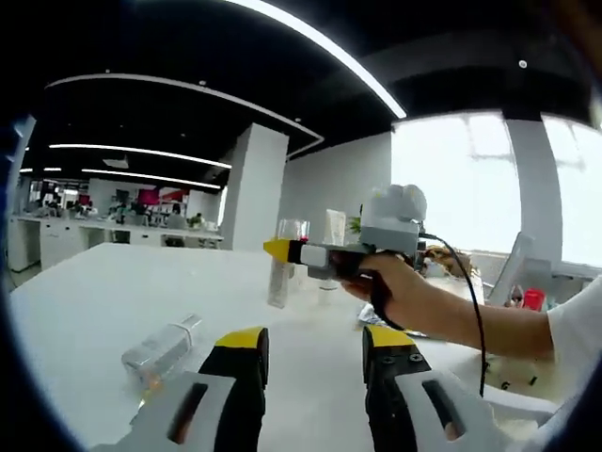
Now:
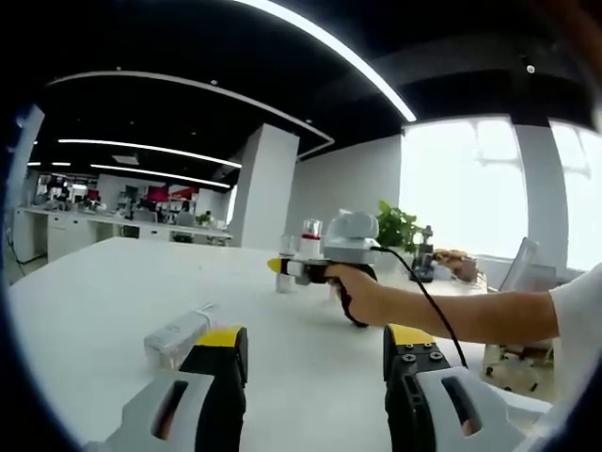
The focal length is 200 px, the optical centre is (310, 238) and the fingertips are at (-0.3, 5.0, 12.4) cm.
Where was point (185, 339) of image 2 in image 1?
[162, 355]
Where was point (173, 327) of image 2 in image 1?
[150, 342]
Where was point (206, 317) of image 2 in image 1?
[186, 330]
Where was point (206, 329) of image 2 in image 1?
[187, 342]
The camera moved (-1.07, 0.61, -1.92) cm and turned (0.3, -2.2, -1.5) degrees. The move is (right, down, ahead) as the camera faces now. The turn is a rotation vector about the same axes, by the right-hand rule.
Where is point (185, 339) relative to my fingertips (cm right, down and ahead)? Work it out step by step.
In image 1: (162, 355)
Lens distortion: too large to triangulate
Depth: about 13.2 cm
Right of the camera: about -10.9 cm
Down from the camera: about 8.8 cm
Offset = (right, down, depth) - fingertips = (-10.9, 8.8, 13.2) - (-0.3, 5.0, 12.4) = (-10.6, 3.8, 0.8) cm
Between the fingers? no
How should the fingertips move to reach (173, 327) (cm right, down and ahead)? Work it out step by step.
In image 1: (150, 342)
Lens distortion: too large to triangulate
Depth: about 13.6 cm
Right of the camera: about -12.4 cm
Down from the camera: about 8.1 cm
Offset = (right, down, depth) - fingertips = (-12.4, 8.1, 13.6) - (-0.3, 5.0, 12.4) = (-12.1, 3.1, 1.2) cm
Between the fingers? no
